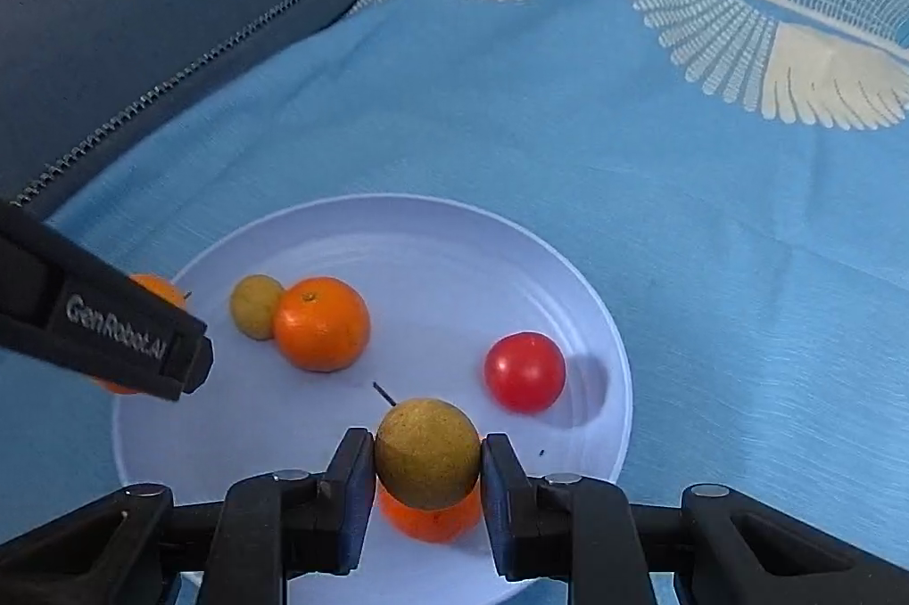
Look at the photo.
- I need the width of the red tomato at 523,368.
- 30 millimetres.
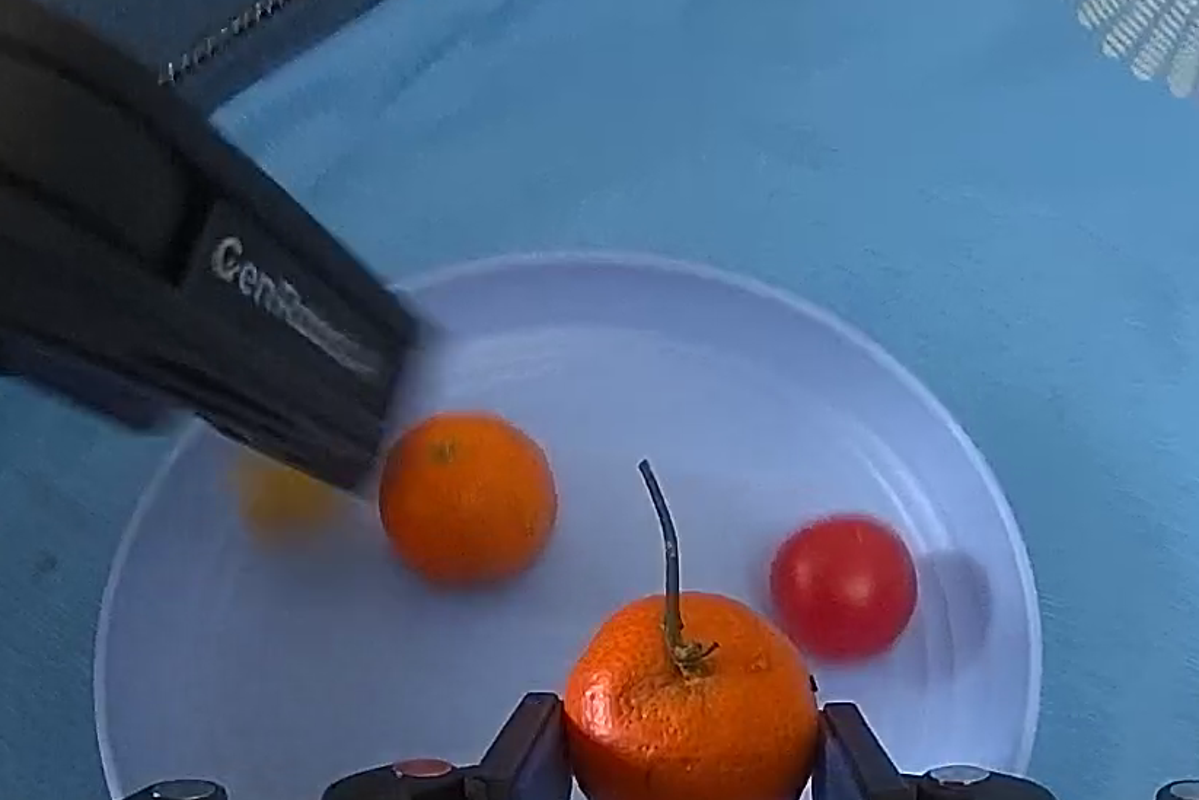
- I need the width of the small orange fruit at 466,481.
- 38 millimetres.
